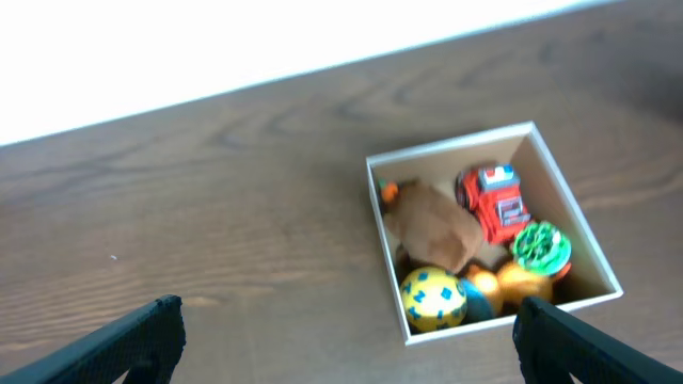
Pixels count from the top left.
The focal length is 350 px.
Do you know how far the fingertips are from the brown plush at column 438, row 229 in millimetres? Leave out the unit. 273
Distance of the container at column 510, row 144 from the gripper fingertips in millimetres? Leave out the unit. 363
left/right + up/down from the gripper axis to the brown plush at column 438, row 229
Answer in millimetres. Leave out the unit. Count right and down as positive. 95, 116
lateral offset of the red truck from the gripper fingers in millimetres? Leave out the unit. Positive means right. 157
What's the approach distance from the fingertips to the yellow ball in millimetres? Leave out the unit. 182
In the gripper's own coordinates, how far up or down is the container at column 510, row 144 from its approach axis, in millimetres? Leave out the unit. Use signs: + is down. 51
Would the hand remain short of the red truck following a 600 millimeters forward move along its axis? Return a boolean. false
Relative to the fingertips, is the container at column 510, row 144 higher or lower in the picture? higher
